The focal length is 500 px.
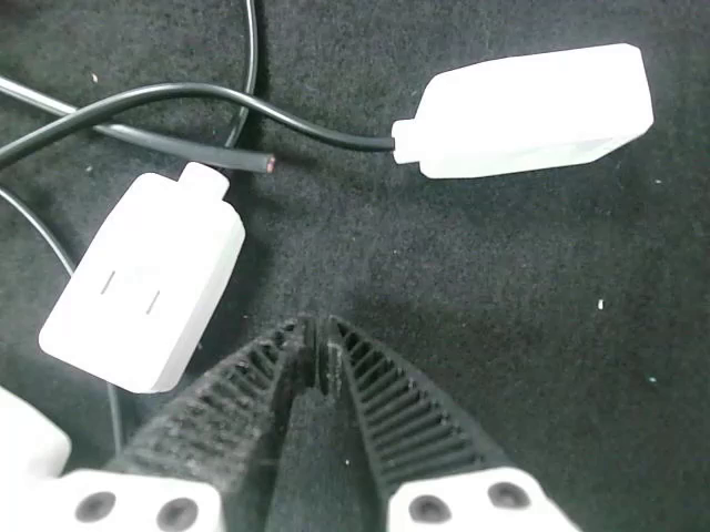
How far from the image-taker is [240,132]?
0.14m

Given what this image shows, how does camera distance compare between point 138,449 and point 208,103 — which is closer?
point 138,449

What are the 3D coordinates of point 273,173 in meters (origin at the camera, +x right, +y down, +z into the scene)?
(-0.021, -0.023, 0.138)

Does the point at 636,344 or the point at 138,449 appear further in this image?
the point at 636,344

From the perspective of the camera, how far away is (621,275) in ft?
0.43

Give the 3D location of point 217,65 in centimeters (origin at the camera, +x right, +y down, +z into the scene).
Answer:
(-3.6, -5.3, 14.0)

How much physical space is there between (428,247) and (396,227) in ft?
0.03

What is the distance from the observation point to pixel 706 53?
134 millimetres

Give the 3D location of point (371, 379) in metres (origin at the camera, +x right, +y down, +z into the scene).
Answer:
(0.005, 0.025, 0.104)

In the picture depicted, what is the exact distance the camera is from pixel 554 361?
131 mm

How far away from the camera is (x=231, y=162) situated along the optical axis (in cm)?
12.9

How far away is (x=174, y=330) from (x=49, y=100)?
2.99 inches

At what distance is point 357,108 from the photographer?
0.451 feet

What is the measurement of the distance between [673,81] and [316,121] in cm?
9.5

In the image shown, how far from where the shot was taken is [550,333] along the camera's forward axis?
131 millimetres

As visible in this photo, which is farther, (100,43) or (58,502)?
(100,43)

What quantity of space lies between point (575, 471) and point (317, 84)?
0.12m

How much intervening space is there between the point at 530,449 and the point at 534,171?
0.07 meters

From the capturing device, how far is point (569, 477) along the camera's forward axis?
12.9 cm

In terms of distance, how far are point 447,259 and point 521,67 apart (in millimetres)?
49

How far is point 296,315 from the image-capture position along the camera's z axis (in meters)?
0.13
